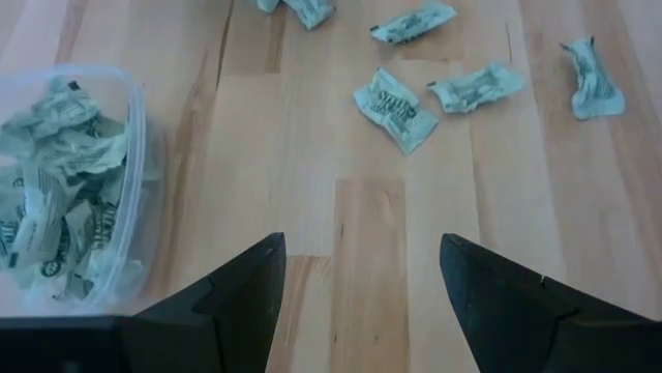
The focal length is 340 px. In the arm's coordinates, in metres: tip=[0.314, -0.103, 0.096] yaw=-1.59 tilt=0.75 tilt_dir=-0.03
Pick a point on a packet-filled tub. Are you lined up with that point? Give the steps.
Packet-filled tub: at (84, 155)
Going straight down, the gripper lands at: (350, 283)
Offset right in the picture ≈ -0.145 m
Offset up in the picture ≈ 0.062 m
Picture right, in the arm's axes = (cos(yaw), sin(yaw)) = (cos(-1.59), sin(-1.59)) = (-0.019, -1.000)
Picture up, in the arm's axes = (-sin(yaw), cos(yaw)) = (1.000, -0.019)
Move = offset right × picture right + offset up × picture up = -0.145 × (-0.019, -1.000) + 0.062 × (1.000, -0.019) = (0.065, 0.144) m
New position = tip + move = (0.314, -0.103) + (0.065, 0.144) = (0.379, 0.041) m
Length of the move = √(0.065² + 0.144²) = 0.158 m
Lined up (within 0.02 m)? 0.158 ≥ 0.02, so no
